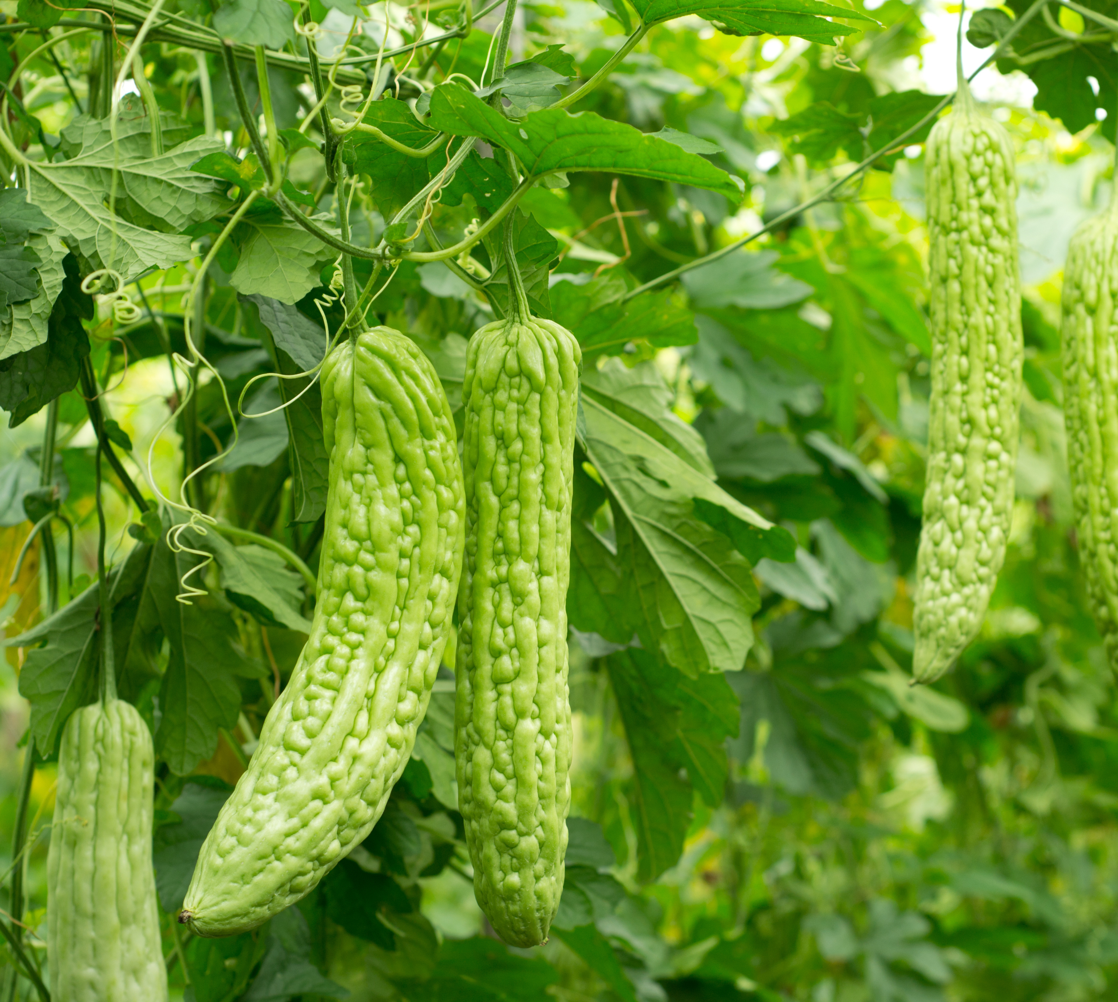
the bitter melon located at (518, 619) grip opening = 42 millimetres
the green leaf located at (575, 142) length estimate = 128 millimetres
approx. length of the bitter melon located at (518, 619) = 257 millimetres
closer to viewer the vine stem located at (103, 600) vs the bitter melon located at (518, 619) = the bitter melon
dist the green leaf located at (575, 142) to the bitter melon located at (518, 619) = 195 millimetres
